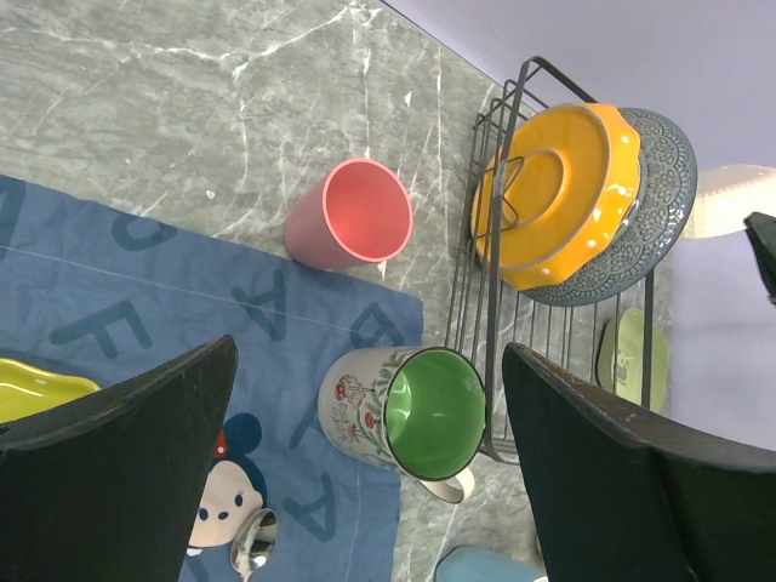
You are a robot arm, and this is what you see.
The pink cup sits 279 mm from the gripper's fingertips.
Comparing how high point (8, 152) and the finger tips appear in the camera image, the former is higher.
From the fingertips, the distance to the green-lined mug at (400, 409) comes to 316 mm.
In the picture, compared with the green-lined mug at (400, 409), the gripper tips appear higher.
